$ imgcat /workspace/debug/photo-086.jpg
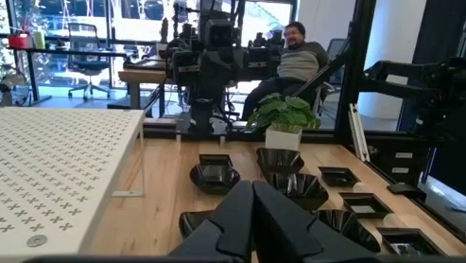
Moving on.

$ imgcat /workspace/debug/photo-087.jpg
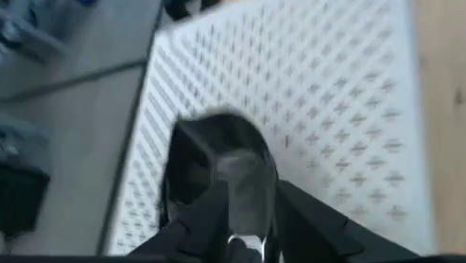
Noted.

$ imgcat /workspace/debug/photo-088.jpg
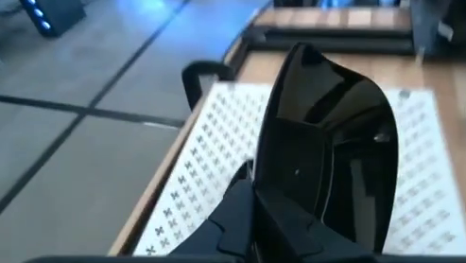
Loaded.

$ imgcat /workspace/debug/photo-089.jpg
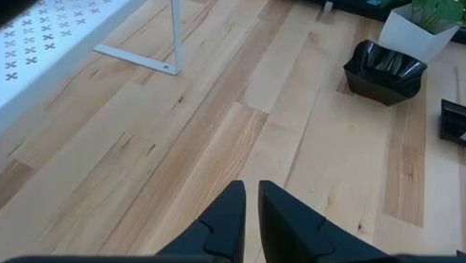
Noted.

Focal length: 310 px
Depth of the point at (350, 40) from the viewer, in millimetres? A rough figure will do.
It's roughly 484 millimetres from the lens.
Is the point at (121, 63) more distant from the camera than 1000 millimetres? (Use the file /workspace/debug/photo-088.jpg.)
Yes.
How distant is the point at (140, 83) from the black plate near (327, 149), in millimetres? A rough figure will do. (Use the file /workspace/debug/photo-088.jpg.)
That's roughly 2286 millimetres.
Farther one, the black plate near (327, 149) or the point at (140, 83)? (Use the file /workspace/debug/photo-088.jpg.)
It's the point at (140, 83).
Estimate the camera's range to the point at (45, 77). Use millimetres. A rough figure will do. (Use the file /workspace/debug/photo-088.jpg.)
That's 2588 millimetres.
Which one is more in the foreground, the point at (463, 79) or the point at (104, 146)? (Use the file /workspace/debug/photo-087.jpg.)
The point at (463, 79) is in front.
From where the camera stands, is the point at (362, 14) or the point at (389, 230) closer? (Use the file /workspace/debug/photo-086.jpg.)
The nearer one is the point at (389, 230).
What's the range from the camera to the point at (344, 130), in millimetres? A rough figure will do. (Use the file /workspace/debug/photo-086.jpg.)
It's about 789 millimetres away.
